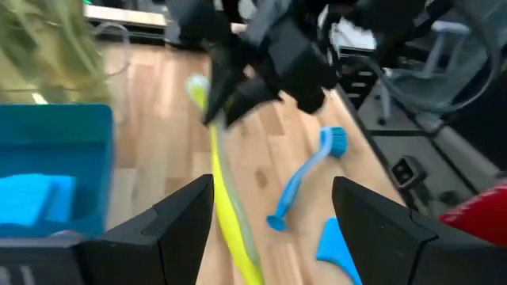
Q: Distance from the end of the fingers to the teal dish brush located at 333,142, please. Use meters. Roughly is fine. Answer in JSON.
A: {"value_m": 0.40}
